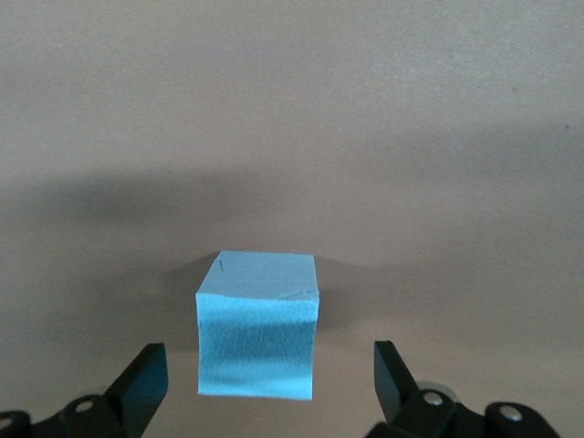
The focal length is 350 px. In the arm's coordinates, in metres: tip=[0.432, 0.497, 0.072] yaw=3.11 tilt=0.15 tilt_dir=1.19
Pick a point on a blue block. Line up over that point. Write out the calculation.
Blue block: at (258, 329)
Where the gripper would land: (271, 345)
Gap right in the picture ~ -0.006 m
Gap up in the picture ~ 0.009 m
Picture right, in the arm's axes = (cos(yaw), sin(yaw)) = (cos(3.11), sin(3.11)) = (-1.000, 0.032)
Picture up, in the arm's axes = (-sin(yaw), cos(yaw)) = (-0.032, -1.000)
Move = gap right * picture right + gap up * picture up = -0.006 * (-1.000, 0.032) + 0.009 * (-0.032, -1.000) = (0.006, -0.009) m
Goal = tip + move = (0.432, 0.497) + (0.006, -0.009) = (0.438, 0.488) m
Length of the move = sqrt(0.006**2 + (-0.009)**2) = 0.011 m
Lined up before the move (within 0.02 m)? 0.011 < 0.02, so yes
